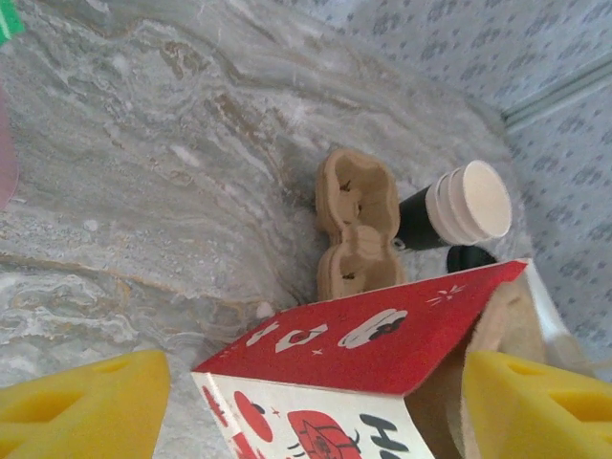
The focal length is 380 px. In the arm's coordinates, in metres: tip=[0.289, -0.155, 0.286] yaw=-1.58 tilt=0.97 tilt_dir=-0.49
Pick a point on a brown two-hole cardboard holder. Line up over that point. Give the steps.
Brown two-hole cardboard holder: at (358, 203)
Spot straight below the gripper: (133, 375)
Gap right in the picture ≈ 0.224 m
Gap up in the picture ≈ 0.202 m
Picture right, in the arm's axes = (cos(yaw), sin(yaw)) = (cos(-1.58), sin(-1.58)) = (-0.009, -1.000)
Picture up, in the arm's axes = (-sin(yaw), cos(yaw)) = (1.000, -0.009)
Move = gap right * picture right + gap up * picture up = 0.224 * (-0.009, -1.000) + 0.202 * (1.000, -0.009) = (0.200, -0.226) m
New position = tip + move = (0.289, -0.155) + (0.200, -0.226) = (0.489, -0.381) m
Length of the move = sqrt(0.200^2 + (-0.226)^2) = 0.302 m
Lined up before the move (within 0.02 m)? 0.302 >= 0.02, so no
